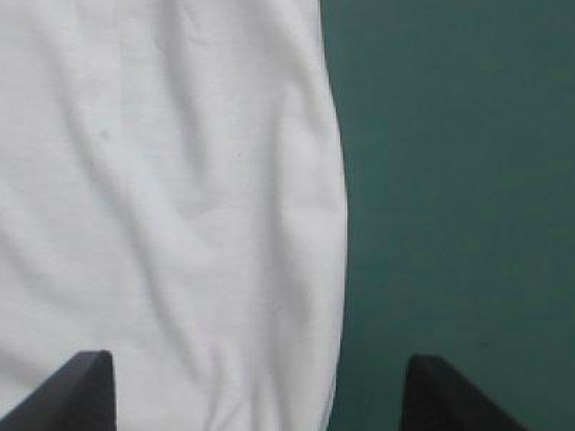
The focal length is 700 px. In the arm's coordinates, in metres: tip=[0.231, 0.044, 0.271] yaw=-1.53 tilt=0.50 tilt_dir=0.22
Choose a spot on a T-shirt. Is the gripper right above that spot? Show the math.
T-shirt: at (70, 141)
Spot straight below the gripper: (291, 350)
Error right in the picture ≈ -0.102 m
Error up in the picture ≈ 0.092 m
Picture right, in the arm's axes = (cos(yaw), sin(yaw)) = (cos(-1.53), sin(-1.53)) = (0.041, -0.999)
Picture up, in the arm's axes = (-sin(yaw), cos(yaw)) = (0.999, 0.041)
Move = error right * picture right + error up * picture up = -0.102 * (0.041, -0.999) + 0.092 * (0.999, 0.041) = (0.088, 0.106) m
Goal = tip + move = (0.231, 0.044) + (0.088, 0.106) = (0.319, 0.150) m
Distance to move = sqrt(0.088^2 + 0.106^2) = 0.138 m
Lined up (within 0.02 m)? 0.138 >= 0.02, so no
